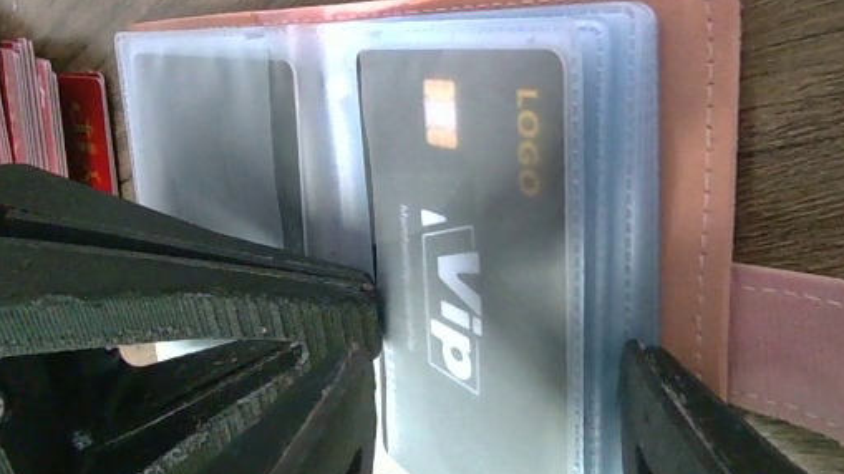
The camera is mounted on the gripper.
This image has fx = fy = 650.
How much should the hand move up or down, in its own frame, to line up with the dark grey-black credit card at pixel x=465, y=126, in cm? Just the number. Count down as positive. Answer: -3.1
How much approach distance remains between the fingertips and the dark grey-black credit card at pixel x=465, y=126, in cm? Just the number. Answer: 2.3
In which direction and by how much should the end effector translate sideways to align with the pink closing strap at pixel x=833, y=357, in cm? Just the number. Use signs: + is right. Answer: +4.4
